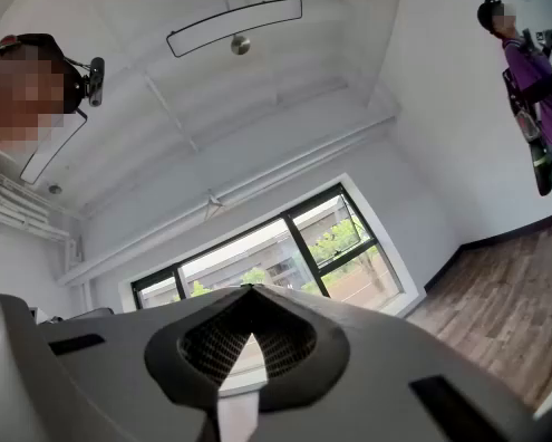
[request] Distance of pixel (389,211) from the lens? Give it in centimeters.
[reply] 180.3 cm.
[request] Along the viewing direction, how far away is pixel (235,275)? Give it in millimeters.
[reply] Close to 2058 mm.
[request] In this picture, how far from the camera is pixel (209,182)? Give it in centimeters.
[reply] 186.4 cm, roughly.
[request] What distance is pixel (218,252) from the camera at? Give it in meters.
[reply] The depth is 2.120 m.
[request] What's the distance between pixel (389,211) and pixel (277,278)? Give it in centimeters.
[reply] 152.4 cm
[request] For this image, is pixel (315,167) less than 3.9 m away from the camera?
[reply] Yes.
